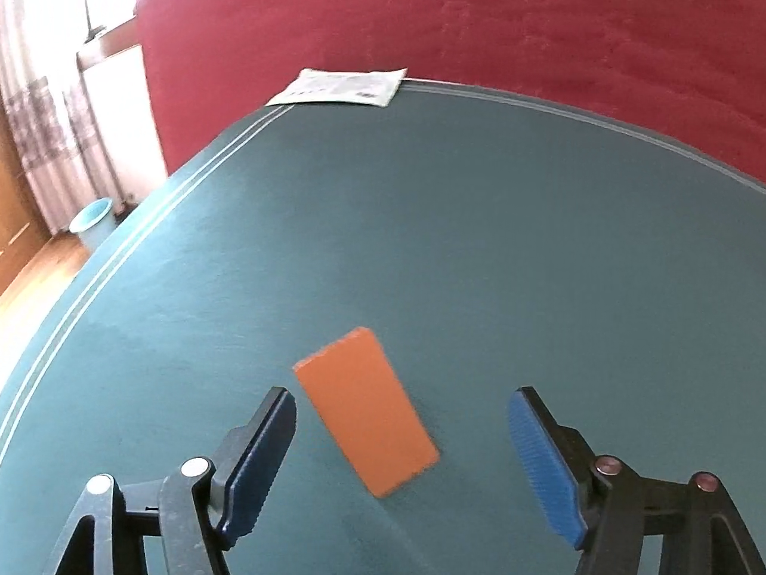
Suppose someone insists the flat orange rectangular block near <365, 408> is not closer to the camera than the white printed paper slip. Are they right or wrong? Wrong.
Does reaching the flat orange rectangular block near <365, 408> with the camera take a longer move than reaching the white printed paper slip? No.
